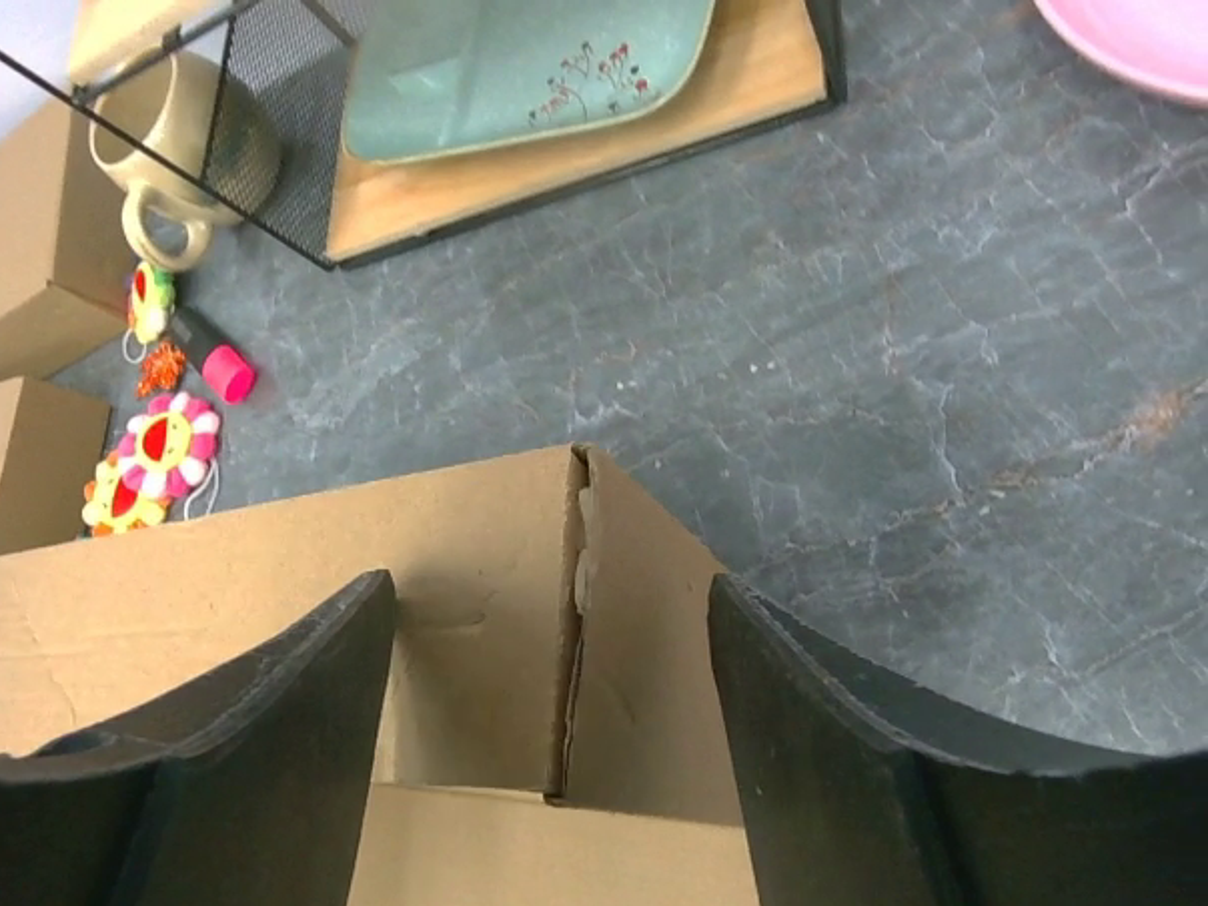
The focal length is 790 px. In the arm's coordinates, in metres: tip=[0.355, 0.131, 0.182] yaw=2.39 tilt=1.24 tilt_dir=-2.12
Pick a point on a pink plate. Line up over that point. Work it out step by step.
Pink plate: at (1152, 41)
Spot straight below the gripper: (553, 592)
Gap right in the image ≈ 0.146 m
Gap up in the image ≈ 0.194 m
Image right, in the arm's axes = (cos(yaw), sin(yaw)) = (cos(2.39), sin(2.39)) = (-0.731, 0.683)
Image up, in the arm's axes = (-sin(yaw), cos(yaw)) = (-0.683, -0.731)
Move = gap right × image right + gap up × image up = 0.146 × (-0.731, 0.683) + 0.194 × (-0.683, -0.731) = (-0.239, -0.042) m
Goal = tip + move = (0.355, 0.131) + (-0.239, -0.042) = (0.116, 0.089) m
Length of the move = √((-0.239)² + (-0.042)²) = 0.243 m
Lined up to begin with (within 0.02 m)? 0.243 ≥ 0.02, so no
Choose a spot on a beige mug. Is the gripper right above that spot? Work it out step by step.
Beige mug: at (187, 91)
Spot straight below the gripper: (553, 592)
Gap right in the image ≈ -0.291 m
Gap up in the image ≈ 0.333 m
Image right, in the arm's axes = (cos(yaw), sin(yaw)) = (cos(2.39), sin(2.39)) = (-0.731, 0.683)
Image up, in the arm's axes = (-sin(yaw), cos(yaw)) = (-0.683, -0.731)
Move = gap right × image right + gap up × image up = -0.291 × (-0.731, 0.683) + 0.333 × (-0.683, -0.731) = (-0.015, -0.442) m
Goal = tip + move = (0.355, 0.131) + (-0.015, -0.442) = (0.340, -0.311) m
Length of the move = √((-0.015)² + (-0.442)²) = 0.442 m
Lined up (within 0.02 m)? 0.442 ≥ 0.02, so no
